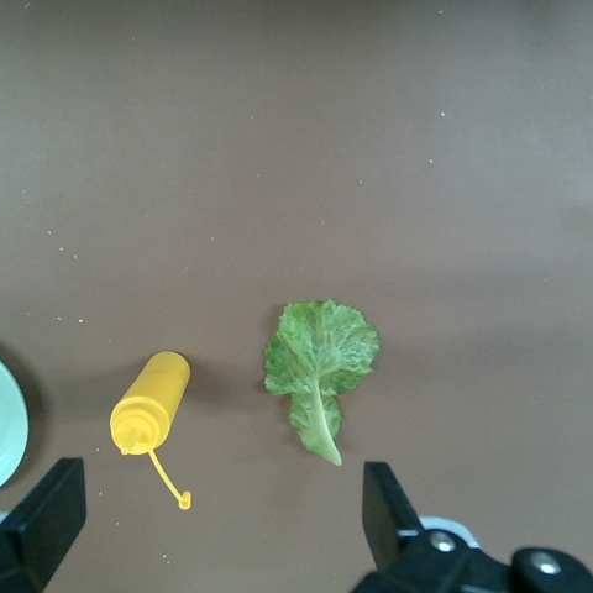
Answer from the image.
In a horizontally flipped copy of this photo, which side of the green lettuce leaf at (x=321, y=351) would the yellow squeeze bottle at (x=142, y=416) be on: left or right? right
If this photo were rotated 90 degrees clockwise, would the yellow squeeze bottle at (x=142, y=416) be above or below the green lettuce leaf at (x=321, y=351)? above
